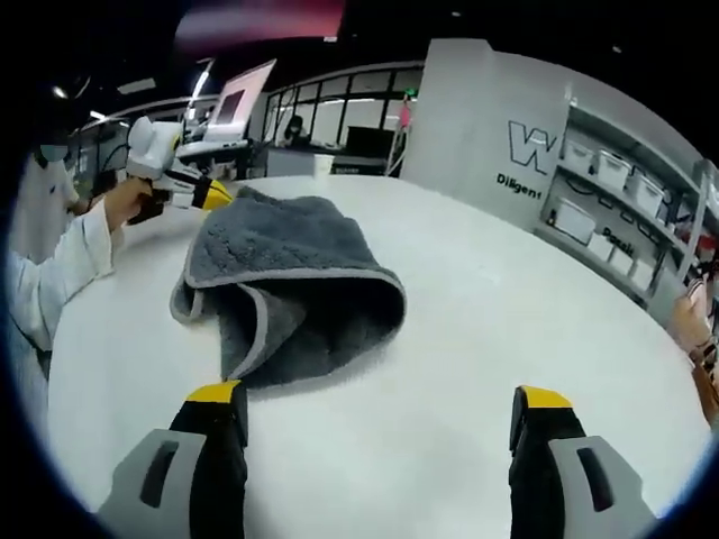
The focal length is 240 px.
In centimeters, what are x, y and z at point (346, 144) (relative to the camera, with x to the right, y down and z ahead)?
(-45.1, -236.2, 366.5)

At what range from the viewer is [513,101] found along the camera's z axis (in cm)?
165.8

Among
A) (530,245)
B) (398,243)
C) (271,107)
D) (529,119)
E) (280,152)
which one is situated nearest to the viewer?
(398,243)

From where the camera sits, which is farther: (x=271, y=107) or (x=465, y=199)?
(x=271, y=107)

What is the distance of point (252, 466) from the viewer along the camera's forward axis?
8.8cm

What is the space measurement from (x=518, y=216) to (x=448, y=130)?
122.5 cm

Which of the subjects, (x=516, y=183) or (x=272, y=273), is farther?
(x=516, y=183)

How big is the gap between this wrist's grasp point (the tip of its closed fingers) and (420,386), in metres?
0.048

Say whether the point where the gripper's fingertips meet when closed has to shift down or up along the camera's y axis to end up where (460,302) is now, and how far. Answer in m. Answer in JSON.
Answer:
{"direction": "up", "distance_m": 0.028}

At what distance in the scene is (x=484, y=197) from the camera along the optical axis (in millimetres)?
2311

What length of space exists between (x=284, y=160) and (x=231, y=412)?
9.449ft

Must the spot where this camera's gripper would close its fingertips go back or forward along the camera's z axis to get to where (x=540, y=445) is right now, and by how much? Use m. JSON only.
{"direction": "back", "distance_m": 0.071}

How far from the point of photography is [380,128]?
11.203 feet

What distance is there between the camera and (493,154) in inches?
81.28

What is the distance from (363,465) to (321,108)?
5.586m

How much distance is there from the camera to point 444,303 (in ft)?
0.851

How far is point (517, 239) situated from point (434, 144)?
230.6 cm

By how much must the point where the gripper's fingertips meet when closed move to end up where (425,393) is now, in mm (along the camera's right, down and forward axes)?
(27, 27, 29)

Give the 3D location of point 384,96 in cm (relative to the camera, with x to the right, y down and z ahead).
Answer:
(20.6, -308.7, 312.9)

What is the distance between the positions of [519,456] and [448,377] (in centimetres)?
11.3

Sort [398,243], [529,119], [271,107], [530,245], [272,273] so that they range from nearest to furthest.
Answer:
[272,273]
[398,243]
[530,245]
[529,119]
[271,107]

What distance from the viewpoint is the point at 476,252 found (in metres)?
0.429

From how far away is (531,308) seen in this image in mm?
288

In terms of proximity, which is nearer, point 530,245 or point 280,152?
point 530,245

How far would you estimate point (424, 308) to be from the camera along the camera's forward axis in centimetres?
24.6

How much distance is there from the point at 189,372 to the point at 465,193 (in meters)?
2.790

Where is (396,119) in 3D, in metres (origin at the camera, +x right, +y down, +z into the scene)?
(0.377, -2.570, 3.190)
